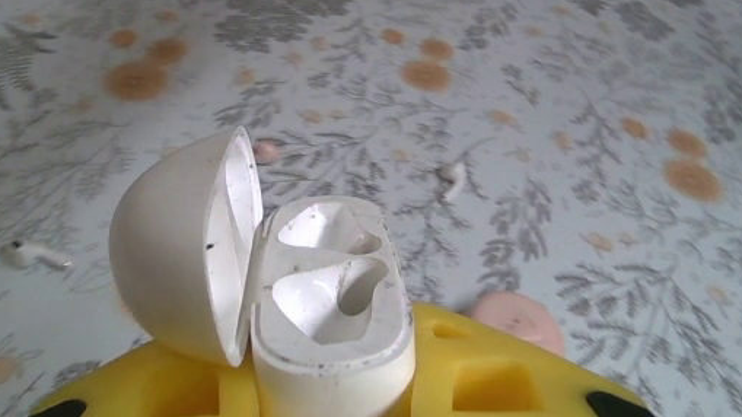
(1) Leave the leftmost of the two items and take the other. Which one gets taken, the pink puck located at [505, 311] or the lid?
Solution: the pink puck
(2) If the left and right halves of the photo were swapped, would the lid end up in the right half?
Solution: yes
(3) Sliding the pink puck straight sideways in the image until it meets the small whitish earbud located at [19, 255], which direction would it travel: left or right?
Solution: left
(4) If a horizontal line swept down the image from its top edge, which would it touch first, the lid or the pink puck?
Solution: the lid
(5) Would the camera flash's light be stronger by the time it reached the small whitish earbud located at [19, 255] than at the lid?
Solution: no
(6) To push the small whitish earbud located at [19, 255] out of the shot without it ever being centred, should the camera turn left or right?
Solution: right
